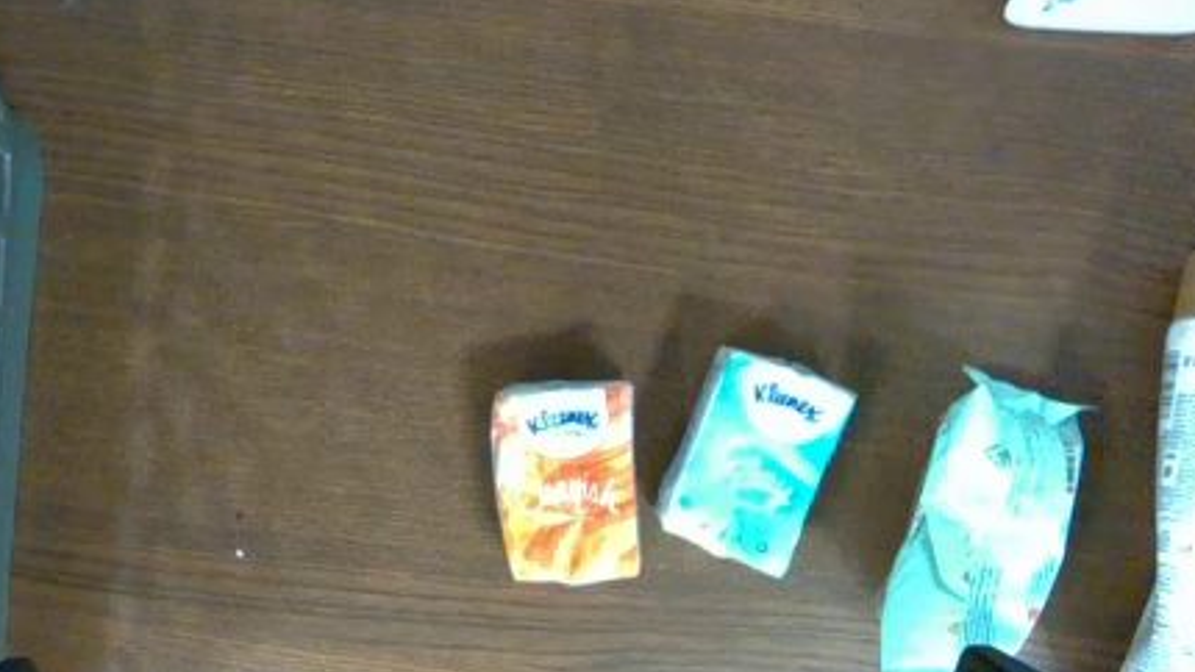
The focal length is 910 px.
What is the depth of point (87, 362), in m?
0.38
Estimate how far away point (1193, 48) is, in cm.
35.3
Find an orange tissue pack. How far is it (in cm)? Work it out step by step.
Location: (562, 479)
Opposite edges: (559, 381), (569, 584)
Size in the image = √((569 − 559)² + (584 − 381)²) = 203 px
True size ≈ 7.9 cm
Depth = focal length × true size / size in the image = 910 × 7.9 / 203 = 35.4 cm
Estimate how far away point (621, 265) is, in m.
0.37
